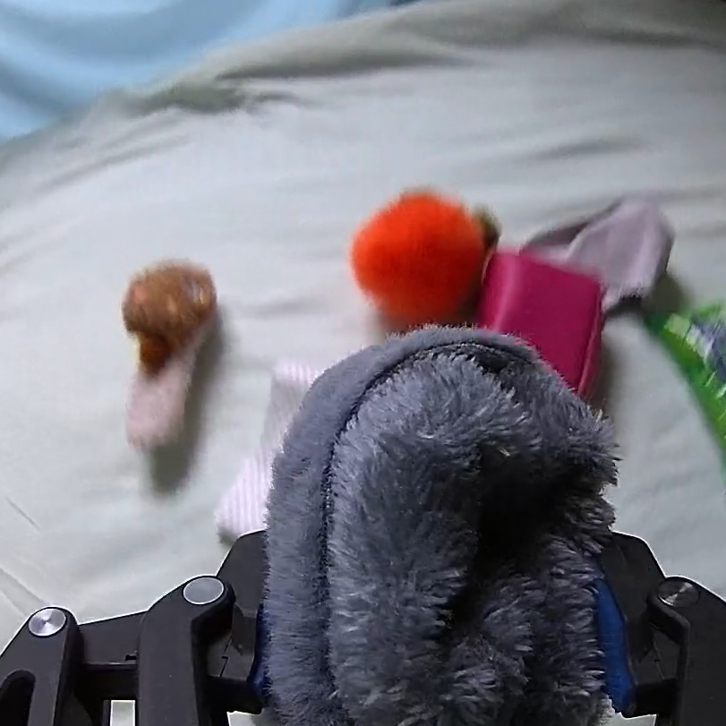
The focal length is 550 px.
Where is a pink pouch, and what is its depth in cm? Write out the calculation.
Position in the image: (529, 299)
Edge pixels: (479, 298), (599, 339)
Span in pixels = sqrt((599 - 479)^2 + (339 - 298)^2) = 127 px
Real span: about 6.5 cm
Distance from the camera = focal length * real span / span in pixels = 550 * 6.5 / 127 = 28.1 cm
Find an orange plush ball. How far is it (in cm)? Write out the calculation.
Position in the image: (420, 254)
Edge pixels: (393, 321), (441, 196)
Span in pixels = sqrt((441 - 393)^2 + (321 - 196)^2) = 134 px
Real span: about 7.4 cm
Distance from the camera = focal length * real span / span in pixels = 550 * 7.4 / 134 = 30.4 cm
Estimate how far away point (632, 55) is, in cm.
55.8
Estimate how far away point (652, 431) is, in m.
0.271
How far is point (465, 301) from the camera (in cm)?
30.8
